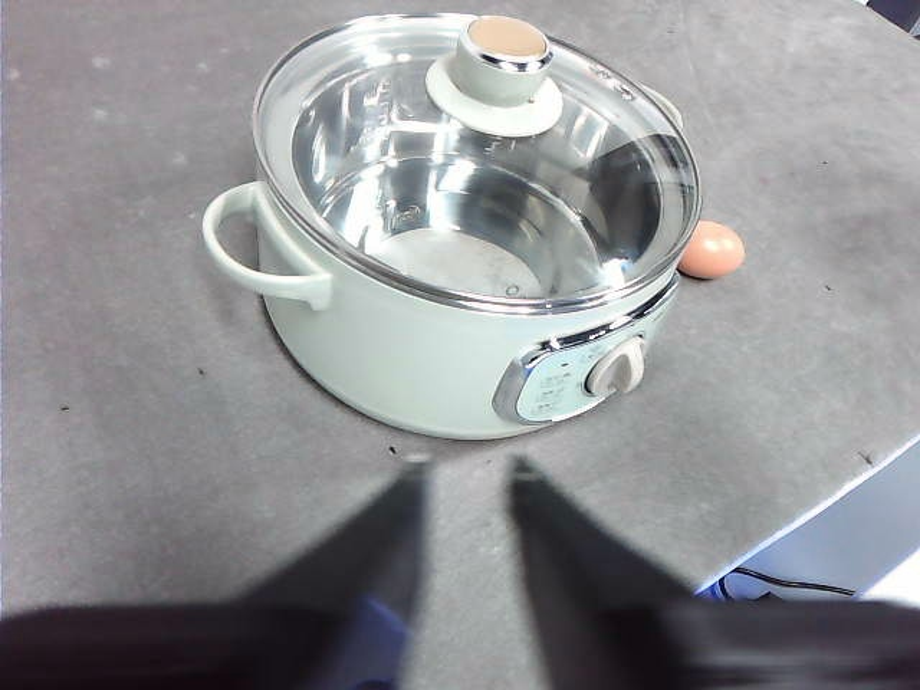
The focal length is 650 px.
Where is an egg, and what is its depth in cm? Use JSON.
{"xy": [713, 252], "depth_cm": 49.9}
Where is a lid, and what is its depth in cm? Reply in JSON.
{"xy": [483, 168], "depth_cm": 44.2}
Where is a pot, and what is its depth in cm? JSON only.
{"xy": [470, 207], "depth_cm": 46.7}
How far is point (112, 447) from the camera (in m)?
0.357
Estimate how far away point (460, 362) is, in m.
0.312
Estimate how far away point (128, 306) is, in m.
0.412
